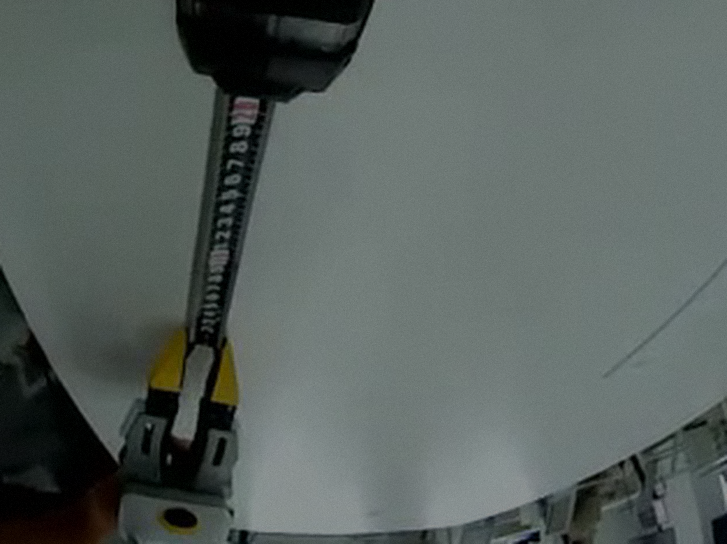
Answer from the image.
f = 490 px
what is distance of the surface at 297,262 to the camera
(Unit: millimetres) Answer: 289 mm
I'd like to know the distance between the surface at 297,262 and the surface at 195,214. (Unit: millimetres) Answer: 68 mm
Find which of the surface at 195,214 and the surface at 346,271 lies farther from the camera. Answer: The surface at 346,271
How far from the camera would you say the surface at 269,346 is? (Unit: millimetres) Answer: 372 mm
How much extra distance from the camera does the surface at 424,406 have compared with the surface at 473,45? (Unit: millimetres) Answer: 318 mm
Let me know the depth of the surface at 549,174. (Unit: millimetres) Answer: 249 mm
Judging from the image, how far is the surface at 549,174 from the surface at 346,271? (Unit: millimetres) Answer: 131 mm
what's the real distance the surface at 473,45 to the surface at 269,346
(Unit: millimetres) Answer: 267 mm
